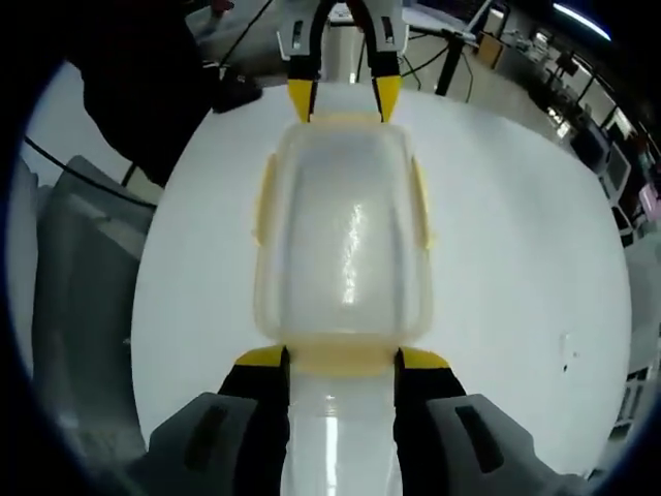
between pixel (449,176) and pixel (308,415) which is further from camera Pixel (449,176)
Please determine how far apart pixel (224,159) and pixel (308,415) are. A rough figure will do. 31 centimetres
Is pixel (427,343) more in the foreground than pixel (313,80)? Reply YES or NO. NO
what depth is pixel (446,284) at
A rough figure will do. 19 centimetres
